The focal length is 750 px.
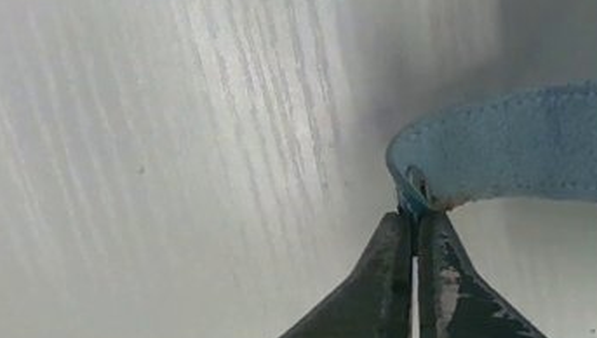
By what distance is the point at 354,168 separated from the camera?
16.2 centimetres

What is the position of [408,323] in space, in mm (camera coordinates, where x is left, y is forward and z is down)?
(-14, 93, 19)

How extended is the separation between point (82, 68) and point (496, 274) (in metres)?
0.099

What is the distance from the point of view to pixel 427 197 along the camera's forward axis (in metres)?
0.144

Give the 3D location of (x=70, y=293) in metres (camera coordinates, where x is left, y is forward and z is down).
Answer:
(0.050, 0.183, 0.028)

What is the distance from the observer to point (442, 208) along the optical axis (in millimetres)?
145

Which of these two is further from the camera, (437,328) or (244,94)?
(244,94)

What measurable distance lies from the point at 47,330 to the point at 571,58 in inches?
5.24

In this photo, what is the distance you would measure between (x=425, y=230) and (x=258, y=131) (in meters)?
0.049

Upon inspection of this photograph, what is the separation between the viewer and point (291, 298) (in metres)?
0.174

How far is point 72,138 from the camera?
17.1 centimetres

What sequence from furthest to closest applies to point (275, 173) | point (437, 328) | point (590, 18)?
point (275, 173), point (590, 18), point (437, 328)

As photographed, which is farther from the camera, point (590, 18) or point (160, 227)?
point (160, 227)

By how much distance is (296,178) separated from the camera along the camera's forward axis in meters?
0.165

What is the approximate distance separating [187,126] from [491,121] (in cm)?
6.5

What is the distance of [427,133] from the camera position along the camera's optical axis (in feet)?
0.469

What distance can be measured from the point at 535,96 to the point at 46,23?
0.332 ft

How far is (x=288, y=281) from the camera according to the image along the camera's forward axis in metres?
0.173

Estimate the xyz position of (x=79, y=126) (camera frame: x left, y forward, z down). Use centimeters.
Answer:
(4.6, 17.0, -0.9)

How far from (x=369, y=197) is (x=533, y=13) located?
0.171ft

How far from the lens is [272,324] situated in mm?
177

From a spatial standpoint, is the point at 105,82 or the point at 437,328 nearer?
the point at 437,328

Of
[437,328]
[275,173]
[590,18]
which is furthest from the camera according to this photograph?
[275,173]
